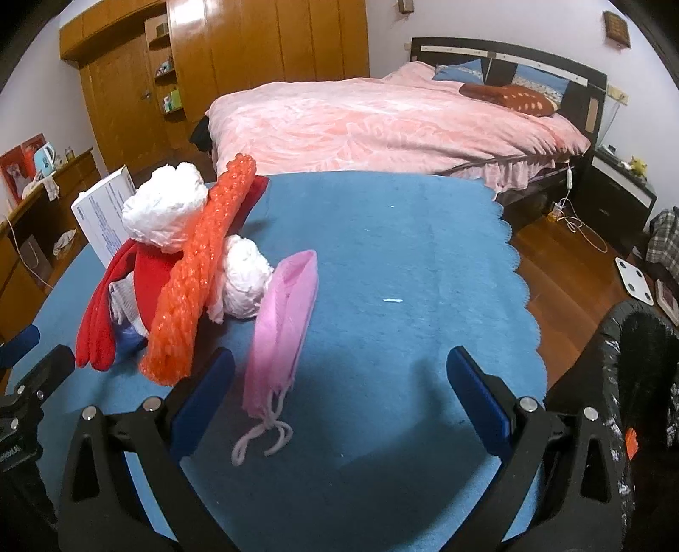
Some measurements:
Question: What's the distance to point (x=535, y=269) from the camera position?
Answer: Roughly 84.3 centimeters.

